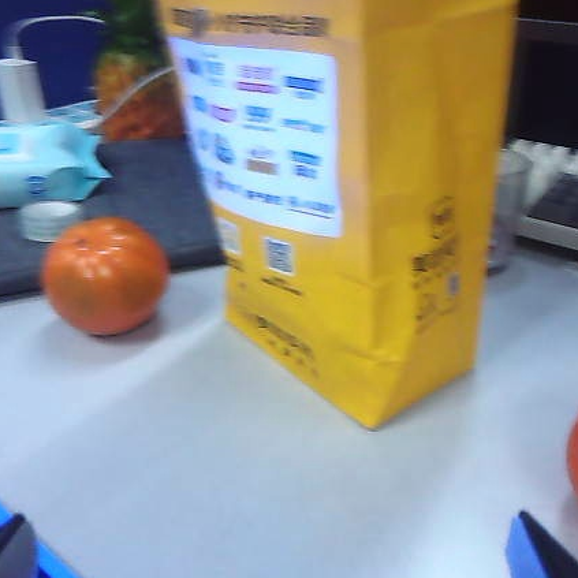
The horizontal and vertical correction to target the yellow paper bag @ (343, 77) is 1cm to the right and 2cm up.
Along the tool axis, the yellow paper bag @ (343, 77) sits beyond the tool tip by 21cm.
